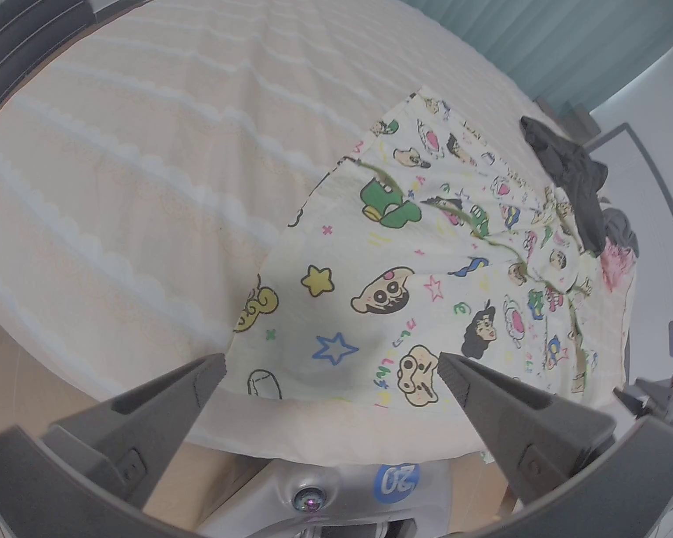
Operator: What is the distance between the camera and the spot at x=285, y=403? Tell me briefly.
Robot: About 13.6 cm.
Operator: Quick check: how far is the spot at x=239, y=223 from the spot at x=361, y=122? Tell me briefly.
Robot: 17.6 cm
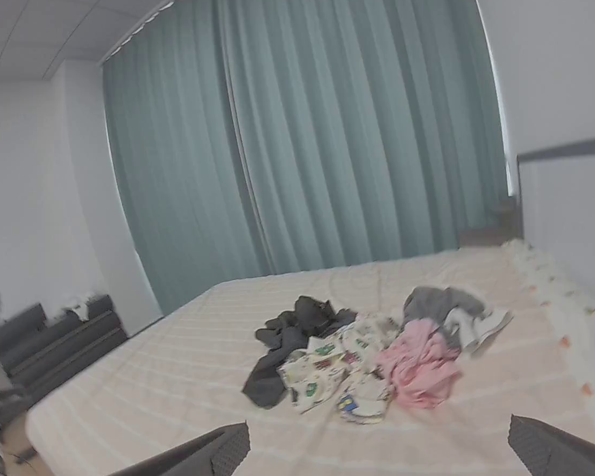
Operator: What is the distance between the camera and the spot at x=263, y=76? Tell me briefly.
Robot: About 186.9 cm.
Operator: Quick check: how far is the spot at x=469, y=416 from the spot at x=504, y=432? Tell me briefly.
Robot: 6.9 cm
